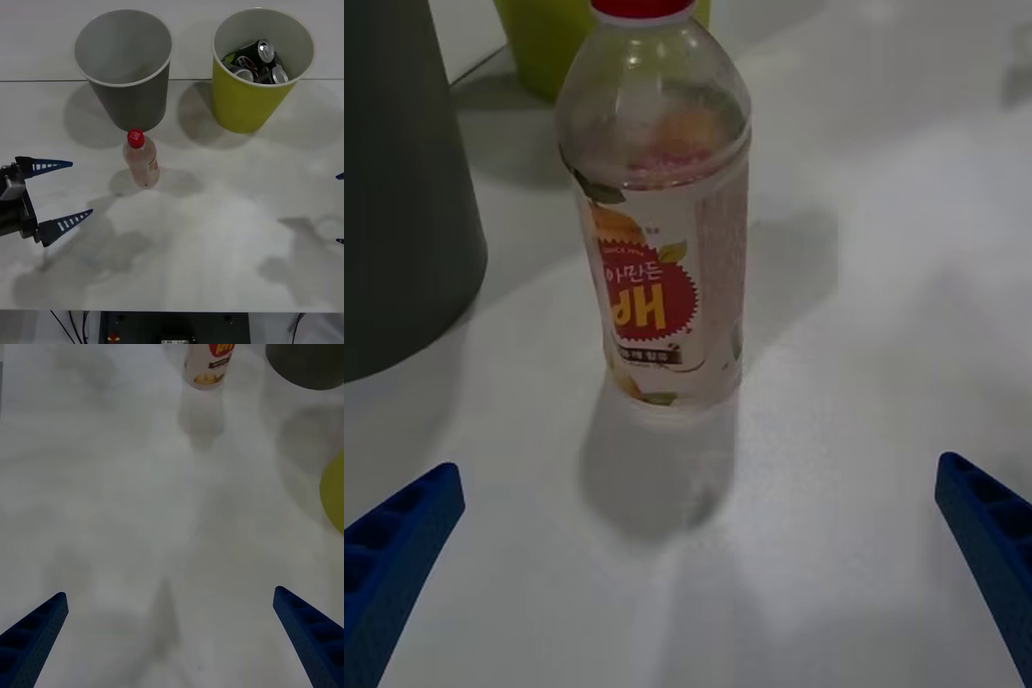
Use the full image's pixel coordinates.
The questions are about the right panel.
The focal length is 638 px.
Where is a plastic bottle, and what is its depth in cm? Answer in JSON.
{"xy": [653, 166], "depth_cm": 19.9}
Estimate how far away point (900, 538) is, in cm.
26.7
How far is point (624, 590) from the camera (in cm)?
25.5
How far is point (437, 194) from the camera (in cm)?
29.8
